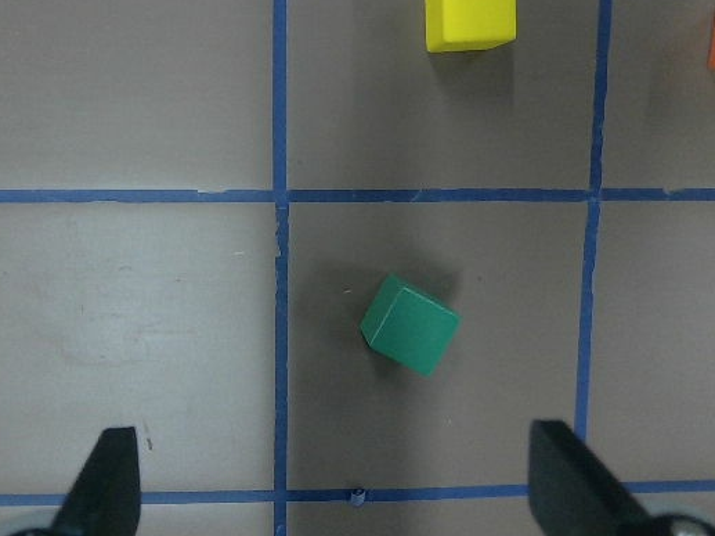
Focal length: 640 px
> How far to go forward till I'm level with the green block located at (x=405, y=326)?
28 cm.
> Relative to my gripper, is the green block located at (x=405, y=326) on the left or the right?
Right.
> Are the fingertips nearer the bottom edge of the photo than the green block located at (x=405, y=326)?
Yes.
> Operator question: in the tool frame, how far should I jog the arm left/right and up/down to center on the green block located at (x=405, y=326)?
7 cm to the right and 6 cm down.
